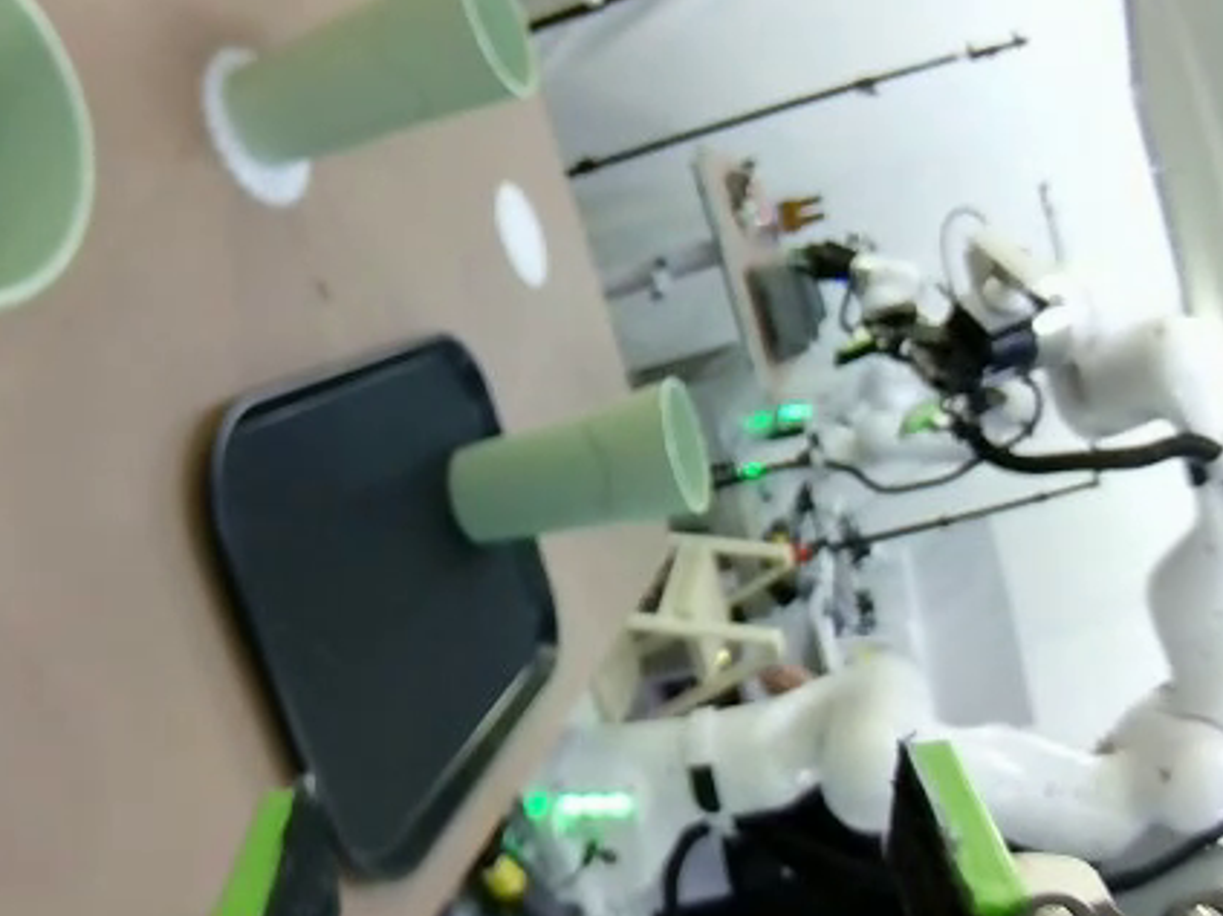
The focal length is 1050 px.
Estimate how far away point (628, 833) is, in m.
1.017
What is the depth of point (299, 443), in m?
0.555
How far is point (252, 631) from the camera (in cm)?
47.2
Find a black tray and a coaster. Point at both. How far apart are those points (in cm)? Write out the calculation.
Black tray: pixel (397, 634), depth ≈ 59.8 cm
Coaster: pixel (276, 183), depth ≈ 59.5 cm
Offset across the image ≈ 27.2 cm
Depth offset = 59.8 - 59.5 = 0.3 cm
Total distance = √(offset across the image² + depth offset²) = √(27.2² + 0.3²) = 27.2 cm
